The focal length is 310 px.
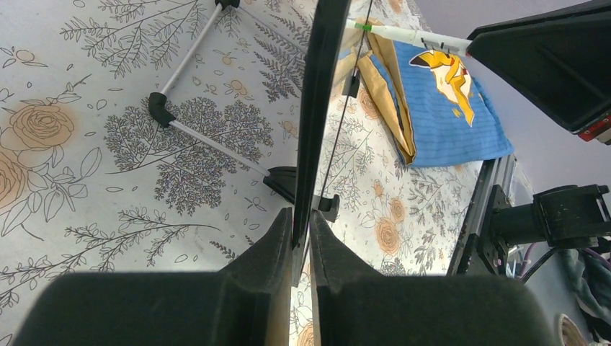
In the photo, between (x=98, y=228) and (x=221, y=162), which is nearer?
(x=98, y=228)

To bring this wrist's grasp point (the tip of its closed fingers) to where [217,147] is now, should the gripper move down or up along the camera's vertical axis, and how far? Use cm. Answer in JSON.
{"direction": "up", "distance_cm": 4.1}

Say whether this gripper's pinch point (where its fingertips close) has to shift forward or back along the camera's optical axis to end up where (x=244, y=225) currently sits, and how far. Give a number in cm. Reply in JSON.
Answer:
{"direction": "forward", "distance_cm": 8.7}

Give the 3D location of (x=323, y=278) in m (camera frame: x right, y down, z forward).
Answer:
(0.004, 0.023, 0.070)

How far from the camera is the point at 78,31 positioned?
202 millimetres

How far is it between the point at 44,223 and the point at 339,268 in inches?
6.65

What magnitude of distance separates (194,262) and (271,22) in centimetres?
25.6

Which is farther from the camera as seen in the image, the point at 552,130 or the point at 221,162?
the point at 552,130

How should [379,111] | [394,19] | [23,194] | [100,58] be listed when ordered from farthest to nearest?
[394,19]
[379,111]
[100,58]
[23,194]

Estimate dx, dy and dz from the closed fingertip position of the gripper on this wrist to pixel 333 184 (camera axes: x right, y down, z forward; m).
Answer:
(0.029, -0.011, 0.165)

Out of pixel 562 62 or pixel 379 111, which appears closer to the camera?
pixel 562 62

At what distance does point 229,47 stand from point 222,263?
190mm

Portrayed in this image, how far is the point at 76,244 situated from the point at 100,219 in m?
0.018

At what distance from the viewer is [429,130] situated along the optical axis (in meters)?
0.453

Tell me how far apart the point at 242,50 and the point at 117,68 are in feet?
0.375

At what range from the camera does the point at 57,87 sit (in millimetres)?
184

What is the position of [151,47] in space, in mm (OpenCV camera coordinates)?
(-117, -97, 231)

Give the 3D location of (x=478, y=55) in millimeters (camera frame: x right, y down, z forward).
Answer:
(107, -76, 192)

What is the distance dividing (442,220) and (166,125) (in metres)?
0.374

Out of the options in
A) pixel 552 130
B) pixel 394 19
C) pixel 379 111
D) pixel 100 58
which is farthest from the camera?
pixel 552 130

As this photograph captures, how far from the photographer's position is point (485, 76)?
70.7 centimetres

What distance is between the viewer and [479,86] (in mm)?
714

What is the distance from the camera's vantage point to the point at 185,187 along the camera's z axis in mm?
216

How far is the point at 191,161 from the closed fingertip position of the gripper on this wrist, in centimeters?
11.5

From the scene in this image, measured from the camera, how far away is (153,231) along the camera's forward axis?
19.4 cm

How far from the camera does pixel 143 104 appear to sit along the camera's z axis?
0.214 m

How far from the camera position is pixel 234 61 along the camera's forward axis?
0.279 m
